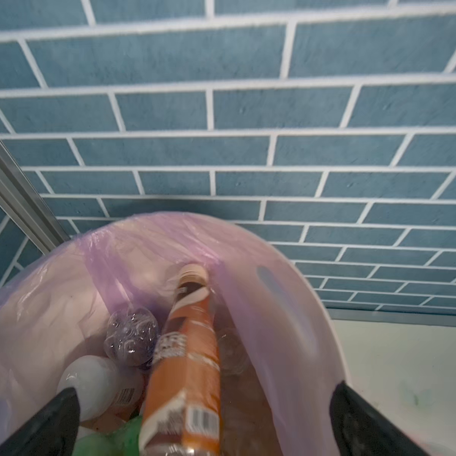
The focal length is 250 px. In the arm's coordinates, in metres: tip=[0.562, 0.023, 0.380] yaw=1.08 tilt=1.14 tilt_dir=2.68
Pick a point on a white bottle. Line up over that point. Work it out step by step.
White bottle: pixel (97, 383)
Spot straight below the gripper: (209, 427)
Gap right in the image ≈ -0.120 m
Gap up in the image ≈ 0.047 m
Image right, in the arm's axes = (cos(yaw), sin(yaw)) = (cos(1.08), sin(1.08)) = (0.471, 0.882)
Image up, in the arm's axes = (-sin(yaw), cos(yaw)) = (-0.882, 0.471)
Move = gap right × image right + gap up × image up = -0.120 × (0.471, 0.882) + 0.047 × (-0.882, 0.471) = (-0.098, -0.084) m
Goal = tip + move = (0.562, 0.023) + (-0.098, -0.084) = (0.464, -0.061) m
Length of the move = √((-0.098)² + (-0.084)²) = 0.129 m
Lined up to begin with (within 0.02 m)? 0.129 ≥ 0.02, so no
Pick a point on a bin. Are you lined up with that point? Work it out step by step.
Bin: pixel (302, 315)
Spot straight below the gripper: (209, 427)
Gap right in the image ≈ 0.073 m
Gap up in the image ≈ 0.064 m
Image right, in the arm's axes = (cos(yaw), sin(yaw)) = (cos(1.08), sin(1.08)) = (0.471, 0.882)
Image up, in the arm's axes = (-sin(yaw), cos(yaw)) = (-0.882, 0.471)
Move = gap right × image right + gap up × image up = 0.073 × (0.471, 0.882) + 0.064 × (-0.882, 0.471) = (-0.022, 0.095) m
Goal = tip + move = (0.562, 0.023) + (-0.022, 0.095) = (0.540, 0.118) m
Length of the move = √((-0.022)² + 0.095²) = 0.098 m
Lined up (within 0.02 m)? 0.098 ≥ 0.02, so no
